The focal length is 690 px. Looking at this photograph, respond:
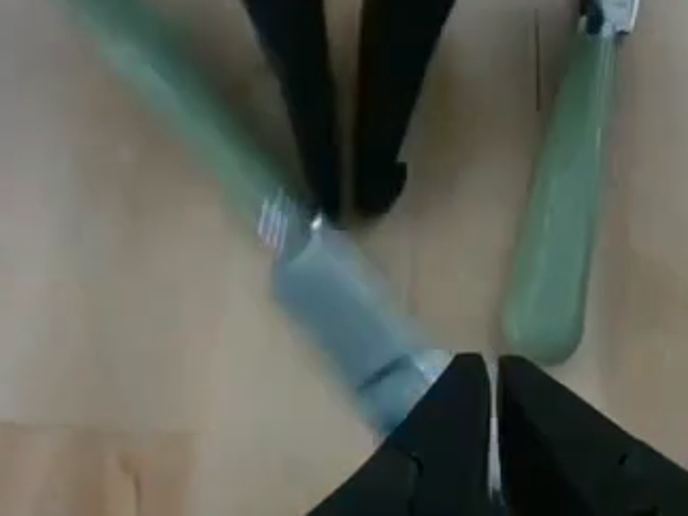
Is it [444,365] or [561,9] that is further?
[561,9]

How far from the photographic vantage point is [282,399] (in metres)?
0.152

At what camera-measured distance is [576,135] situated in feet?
0.586

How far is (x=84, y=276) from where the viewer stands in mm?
162

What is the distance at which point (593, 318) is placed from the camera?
0.162m

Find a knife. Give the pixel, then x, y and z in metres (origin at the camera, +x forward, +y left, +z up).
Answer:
[179, 94], at (0.178, 0.040, 0.040)

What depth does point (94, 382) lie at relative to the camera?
0.500ft

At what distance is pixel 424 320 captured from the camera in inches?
6.30

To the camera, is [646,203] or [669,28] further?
[669,28]

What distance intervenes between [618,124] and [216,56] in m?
0.111

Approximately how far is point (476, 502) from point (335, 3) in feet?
0.547

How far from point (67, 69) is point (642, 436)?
167 mm

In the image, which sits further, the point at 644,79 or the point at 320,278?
the point at 644,79

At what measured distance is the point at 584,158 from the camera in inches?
6.91

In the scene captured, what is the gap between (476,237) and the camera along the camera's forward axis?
0.169 meters

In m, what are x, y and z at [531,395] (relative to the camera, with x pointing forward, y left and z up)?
(0.086, -0.024, -0.018)

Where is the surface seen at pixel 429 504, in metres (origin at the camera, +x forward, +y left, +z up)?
(0.060, -0.008, -0.022)

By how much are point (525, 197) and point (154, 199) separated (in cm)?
9.1
